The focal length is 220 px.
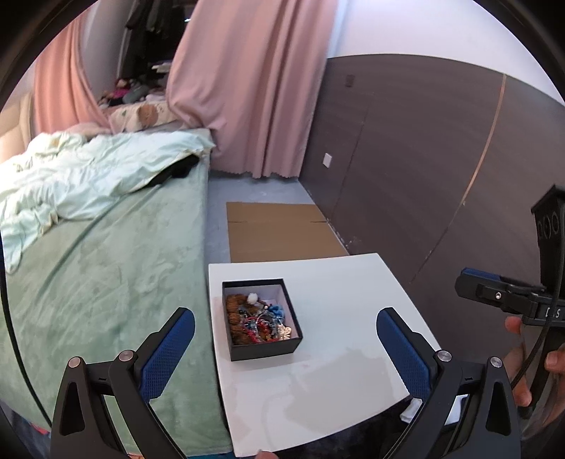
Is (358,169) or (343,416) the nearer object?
(343,416)

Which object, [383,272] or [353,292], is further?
[383,272]

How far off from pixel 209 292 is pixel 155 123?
1.617 meters

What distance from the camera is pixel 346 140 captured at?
1229 millimetres

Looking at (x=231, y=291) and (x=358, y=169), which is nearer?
(x=231, y=291)

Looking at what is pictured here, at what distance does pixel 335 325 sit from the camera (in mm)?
383

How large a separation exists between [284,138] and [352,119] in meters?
0.626

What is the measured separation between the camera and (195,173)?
0.763 m

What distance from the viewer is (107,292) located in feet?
1.025

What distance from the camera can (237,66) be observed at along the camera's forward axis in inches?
43.96

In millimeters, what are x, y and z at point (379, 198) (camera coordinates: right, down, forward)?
(480, -237, 1004)

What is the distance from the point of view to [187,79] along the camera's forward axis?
3.416ft

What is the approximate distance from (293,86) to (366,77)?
0.594 metres

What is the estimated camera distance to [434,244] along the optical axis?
2.324ft

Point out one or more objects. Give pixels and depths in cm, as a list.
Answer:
- small white table (339, 282): 46.8 cm
- green cover (106, 268): 35.1 cm

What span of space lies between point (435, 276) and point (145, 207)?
1045mm

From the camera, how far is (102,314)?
0.276 m

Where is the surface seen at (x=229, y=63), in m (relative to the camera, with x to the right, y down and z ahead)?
(-0.382, -1.266, 1.079)
